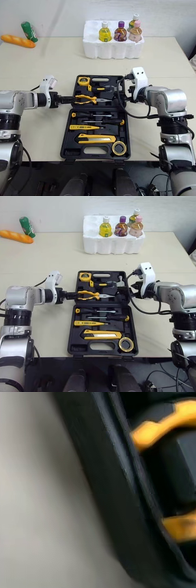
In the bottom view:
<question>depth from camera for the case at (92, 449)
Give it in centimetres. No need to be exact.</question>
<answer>11cm</answer>
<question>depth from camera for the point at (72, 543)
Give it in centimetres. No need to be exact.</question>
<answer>11cm</answer>
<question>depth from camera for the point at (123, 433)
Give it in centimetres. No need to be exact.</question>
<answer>10cm</answer>
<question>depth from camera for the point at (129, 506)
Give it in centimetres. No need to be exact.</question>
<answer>10cm</answer>
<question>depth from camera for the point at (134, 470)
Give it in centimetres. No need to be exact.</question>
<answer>10cm</answer>
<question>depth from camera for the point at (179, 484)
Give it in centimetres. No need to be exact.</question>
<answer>12cm</answer>
